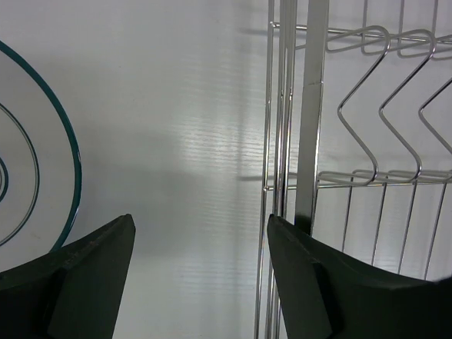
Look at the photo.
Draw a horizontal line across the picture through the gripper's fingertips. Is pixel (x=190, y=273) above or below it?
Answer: Below.
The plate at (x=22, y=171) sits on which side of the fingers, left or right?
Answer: Left.
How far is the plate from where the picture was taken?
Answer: 19.9 cm.
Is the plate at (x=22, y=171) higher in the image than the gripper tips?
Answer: Yes.
